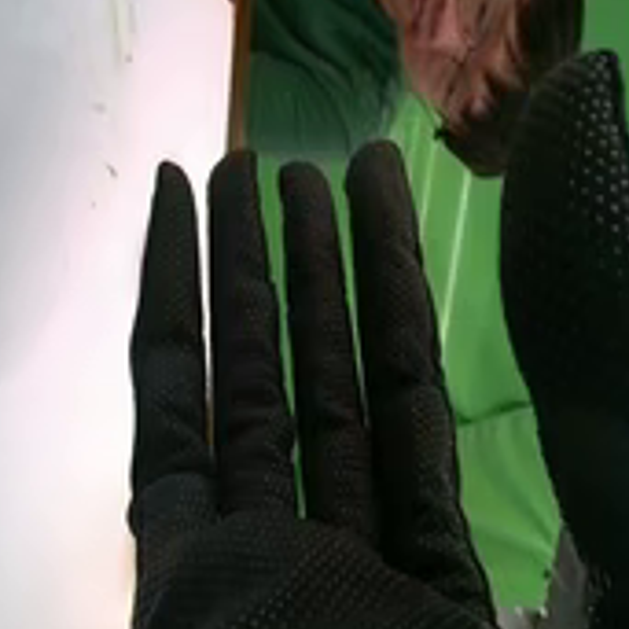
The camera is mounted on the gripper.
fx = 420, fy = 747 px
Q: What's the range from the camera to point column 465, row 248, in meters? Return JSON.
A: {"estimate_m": 1.373}
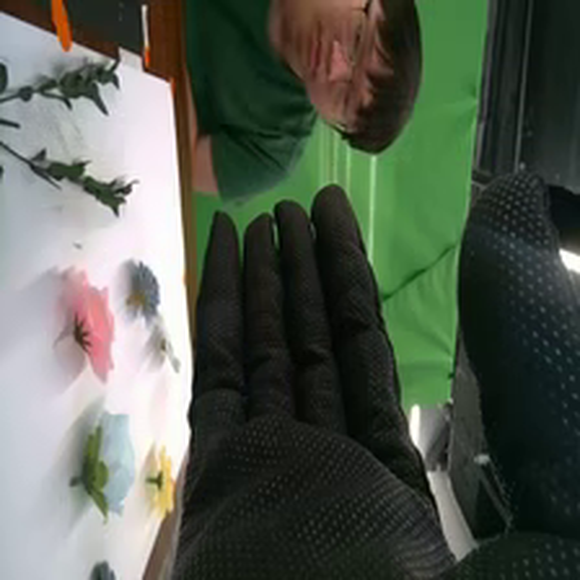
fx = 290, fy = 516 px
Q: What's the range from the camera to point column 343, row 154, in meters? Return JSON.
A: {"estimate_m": 1.350}
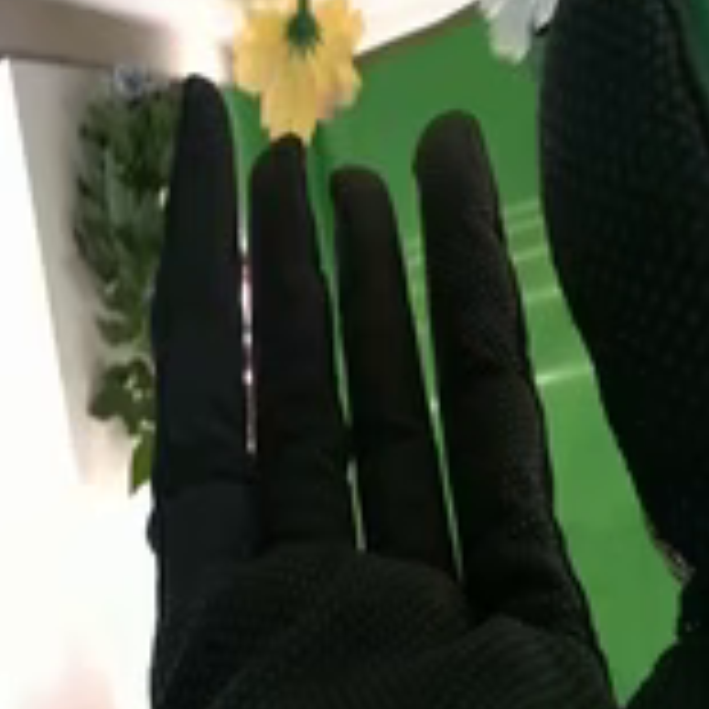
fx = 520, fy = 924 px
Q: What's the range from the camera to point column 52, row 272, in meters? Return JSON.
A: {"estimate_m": 2.587}
